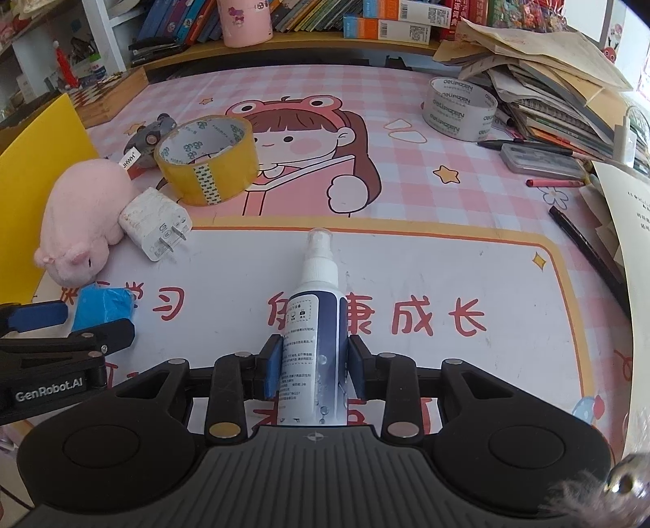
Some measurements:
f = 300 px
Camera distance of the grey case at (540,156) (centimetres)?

Around 24.5 centimetres.

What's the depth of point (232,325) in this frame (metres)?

I'd say 0.179 metres.

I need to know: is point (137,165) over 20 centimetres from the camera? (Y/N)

Y

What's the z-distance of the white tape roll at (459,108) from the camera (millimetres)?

I'd estimate 250 millimetres.

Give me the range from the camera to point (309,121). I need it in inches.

Maybe 11.8 inches.

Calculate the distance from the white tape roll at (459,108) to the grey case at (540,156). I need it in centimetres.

I get 10.8 centimetres.

